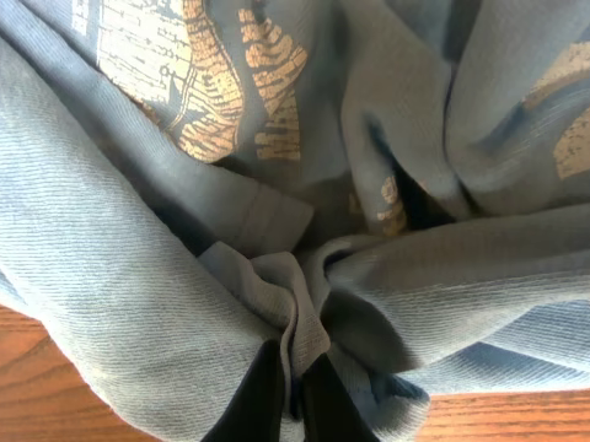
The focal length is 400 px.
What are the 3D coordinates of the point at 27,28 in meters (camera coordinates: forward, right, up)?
(0.098, -0.066, 0.048)

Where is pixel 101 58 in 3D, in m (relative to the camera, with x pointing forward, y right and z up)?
(0.099, -0.048, 0.041)

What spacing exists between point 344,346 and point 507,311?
4.3 centimetres

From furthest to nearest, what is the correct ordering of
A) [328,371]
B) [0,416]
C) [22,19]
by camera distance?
[0,416], [22,19], [328,371]

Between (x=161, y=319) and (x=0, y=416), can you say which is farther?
(x=0, y=416)

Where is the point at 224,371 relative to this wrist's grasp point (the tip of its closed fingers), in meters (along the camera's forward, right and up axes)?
(0.011, -0.018, -0.006)

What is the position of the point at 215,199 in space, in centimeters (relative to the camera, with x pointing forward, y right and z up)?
(11.2, -2.2, 0.6)

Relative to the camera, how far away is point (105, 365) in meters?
0.111

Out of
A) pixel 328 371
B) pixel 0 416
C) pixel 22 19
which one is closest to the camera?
pixel 328 371

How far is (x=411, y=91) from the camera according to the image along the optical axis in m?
0.086

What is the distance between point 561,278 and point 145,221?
96 millimetres

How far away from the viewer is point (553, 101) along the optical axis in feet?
0.274

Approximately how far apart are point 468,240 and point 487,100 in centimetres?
3.1

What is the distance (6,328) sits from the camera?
0.555ft

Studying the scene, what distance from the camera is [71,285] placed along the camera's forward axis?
103 millimetres

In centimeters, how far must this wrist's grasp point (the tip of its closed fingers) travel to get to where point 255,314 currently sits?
1.7

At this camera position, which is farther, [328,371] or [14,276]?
[14,276]

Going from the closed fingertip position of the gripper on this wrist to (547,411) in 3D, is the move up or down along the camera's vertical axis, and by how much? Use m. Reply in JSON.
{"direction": "down", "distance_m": 0.032}

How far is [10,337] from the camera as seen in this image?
17.2 cm

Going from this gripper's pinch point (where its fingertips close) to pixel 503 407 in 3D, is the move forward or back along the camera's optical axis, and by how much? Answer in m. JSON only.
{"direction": "forward", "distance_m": 0.044}

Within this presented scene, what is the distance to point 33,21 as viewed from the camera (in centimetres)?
9.7

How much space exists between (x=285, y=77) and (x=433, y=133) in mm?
35

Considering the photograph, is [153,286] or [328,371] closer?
[328,371]

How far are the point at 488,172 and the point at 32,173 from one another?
106 millimetres

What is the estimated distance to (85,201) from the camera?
9.8cm

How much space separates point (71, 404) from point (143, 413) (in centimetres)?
10.6

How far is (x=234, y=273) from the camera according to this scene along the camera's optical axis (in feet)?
0.360
